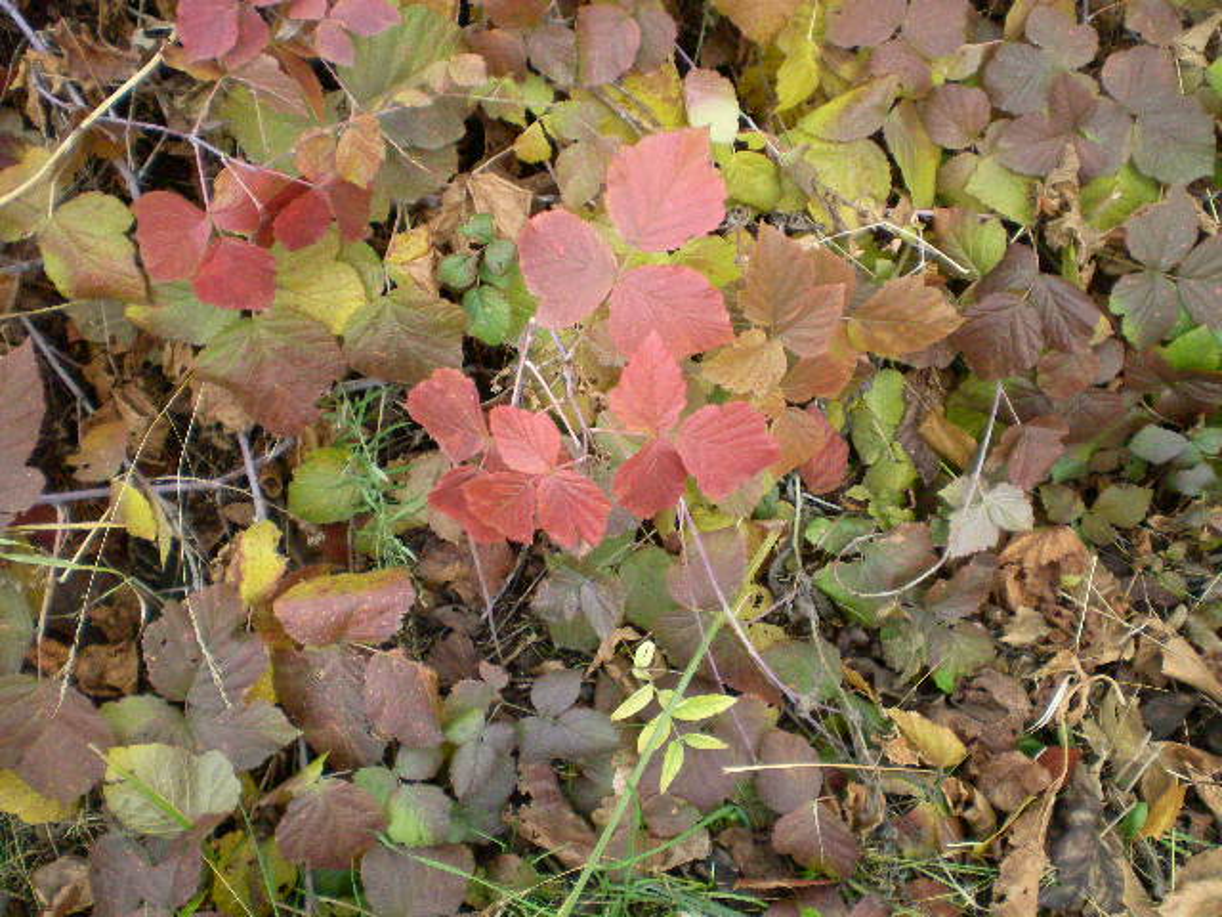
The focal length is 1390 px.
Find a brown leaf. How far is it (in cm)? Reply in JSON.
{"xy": [346, 606], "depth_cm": 61.1}
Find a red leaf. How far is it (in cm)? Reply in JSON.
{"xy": [665, 190], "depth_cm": 55.1}
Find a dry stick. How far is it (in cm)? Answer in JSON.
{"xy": [170, 482], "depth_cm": 66.0}
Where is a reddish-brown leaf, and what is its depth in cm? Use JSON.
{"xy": [273, 367], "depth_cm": 61.5}
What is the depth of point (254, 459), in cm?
66.2
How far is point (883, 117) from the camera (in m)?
0.67
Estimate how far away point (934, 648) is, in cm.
68.3
